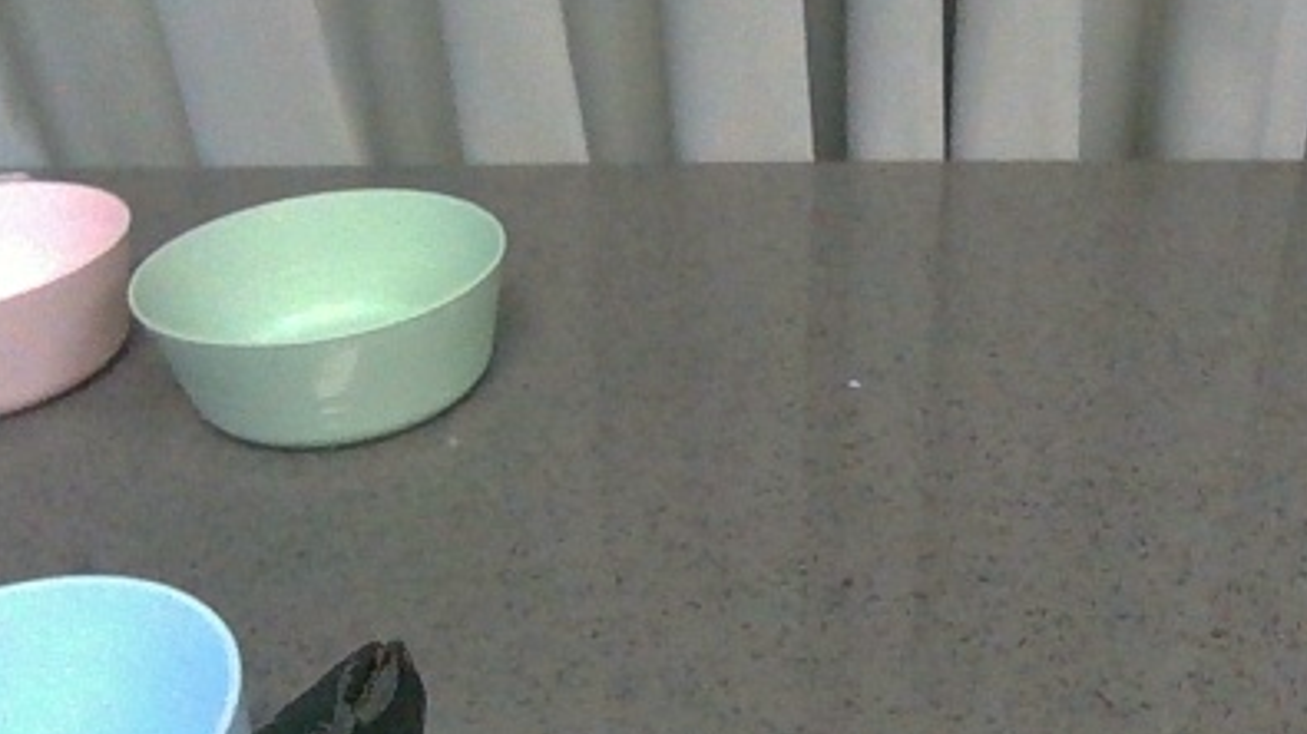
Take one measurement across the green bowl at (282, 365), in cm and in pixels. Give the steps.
True span ≈ 10.8 cm
Opposite edges: (140, 317), (494, 317)
Span in the image = 494 − 140 = 354 px
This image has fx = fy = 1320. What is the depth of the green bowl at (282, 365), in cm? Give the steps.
Depth = focal length × true span ÷ span in the image = 1320 × 10.8 ÷ 354 = 40.3 cm
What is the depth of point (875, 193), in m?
0.592
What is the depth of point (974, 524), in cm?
37.5
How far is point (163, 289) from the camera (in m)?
0.429
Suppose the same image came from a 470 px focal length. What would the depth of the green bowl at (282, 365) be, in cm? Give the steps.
Depth = focal length × true span ÷ span in the image = 470 × 10.8 ÷ 354 = 14.3 cm
